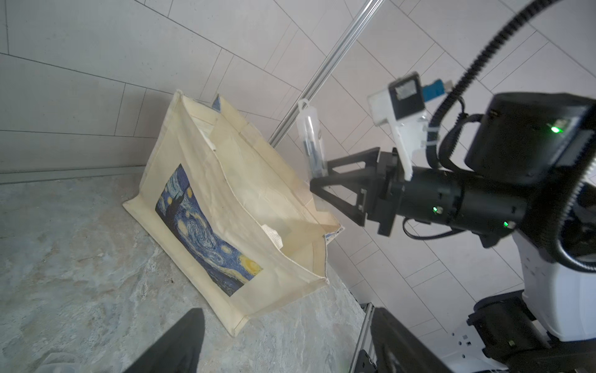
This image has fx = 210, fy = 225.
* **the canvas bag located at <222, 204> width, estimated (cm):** 34.8
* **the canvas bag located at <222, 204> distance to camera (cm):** 29.9
